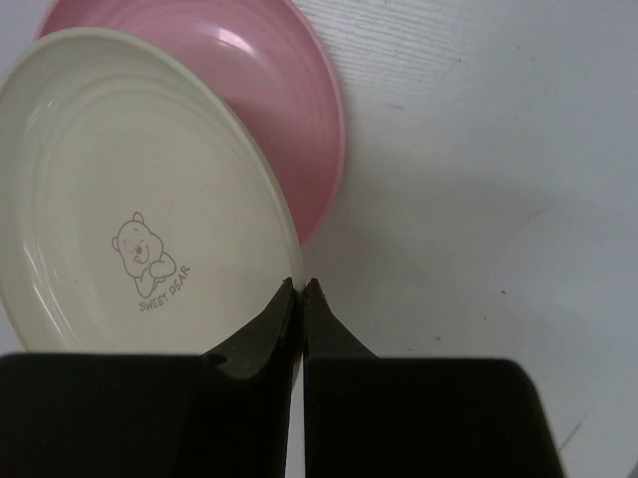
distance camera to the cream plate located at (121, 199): 18 cm
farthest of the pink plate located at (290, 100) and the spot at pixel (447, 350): the spot at pixel (447, 350)
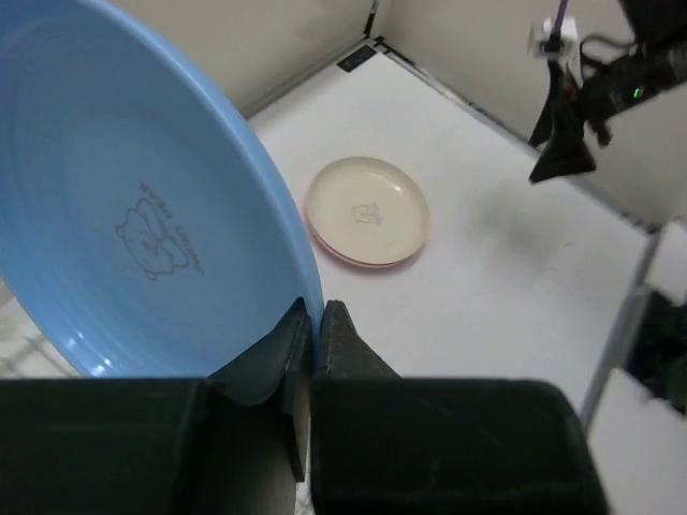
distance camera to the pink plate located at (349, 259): 64 cm
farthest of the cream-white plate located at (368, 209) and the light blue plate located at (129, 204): the cream-white plate
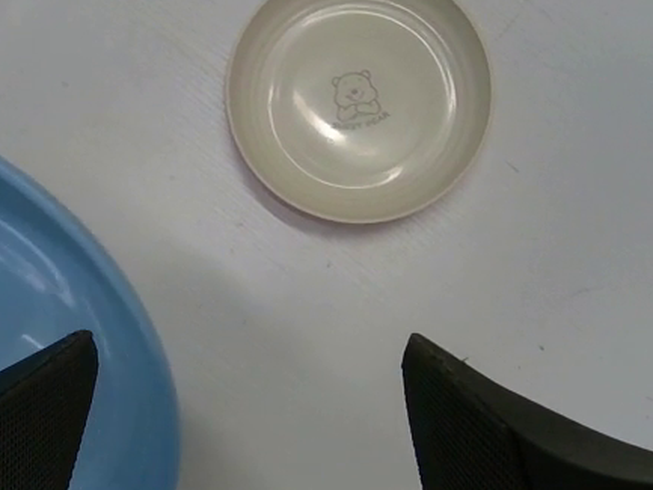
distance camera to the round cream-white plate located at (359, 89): 48 cm
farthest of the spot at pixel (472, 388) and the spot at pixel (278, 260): the spot at pixel (278, 260)
